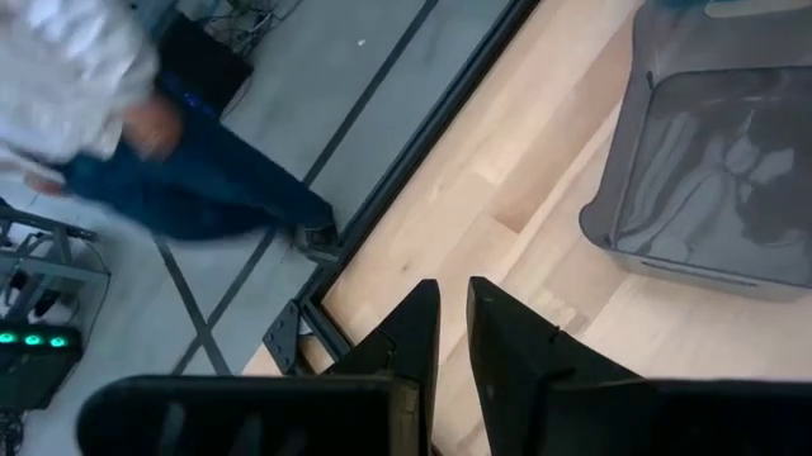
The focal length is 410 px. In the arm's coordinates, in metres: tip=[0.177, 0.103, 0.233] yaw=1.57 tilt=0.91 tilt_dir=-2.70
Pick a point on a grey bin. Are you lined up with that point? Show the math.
Grey bin: pixel (698, 214)
Where the gripper would land if it went straight down: (587, 383)
Gap right in the picture: about 0.100 m
Gap up in the picture: about 0.113 m
Picture right, in the arm's axes = (cos(yaw), sin(yaw)) = (cos(1.57), sin(1.57)) = (0.001, 1.000)
Picture up, in the arm's axes = (-sin(yaw), cos(yaw)) = (-1.000, 0.001)
Move = gap right * picture right + gap up * picture up = 0.100 * (0.001, 1.000) + 0.113 * (-1.000, 0.001) = (-0.113, 0.100) m
New position = tip + move = (0.177, 0.103) + (-0.113, 0.100) = (0.064, 0.203) m
Length of the move = sqrt((-0.113)^2 + 0.100^2) = 0.151 m
Lined up (within 0.02 m)? 0.151 >= 0.02, so no
